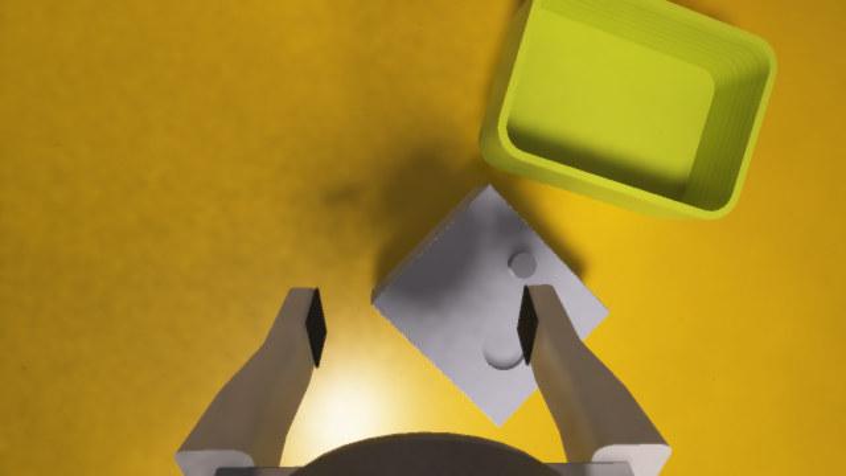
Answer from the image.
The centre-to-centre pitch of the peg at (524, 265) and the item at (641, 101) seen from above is 9.2 centimeters.
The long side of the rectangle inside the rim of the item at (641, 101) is 11.1 centimeters.
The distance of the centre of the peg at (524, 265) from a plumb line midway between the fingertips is 4.9 centimeters.
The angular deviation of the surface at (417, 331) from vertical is 90 deg.
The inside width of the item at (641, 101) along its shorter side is 7.9 centimeters.
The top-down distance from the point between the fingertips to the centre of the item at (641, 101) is 13.3 centimeters.
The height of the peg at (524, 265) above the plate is 0.6 centimeters.
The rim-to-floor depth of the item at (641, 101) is 3.2 centimeters.
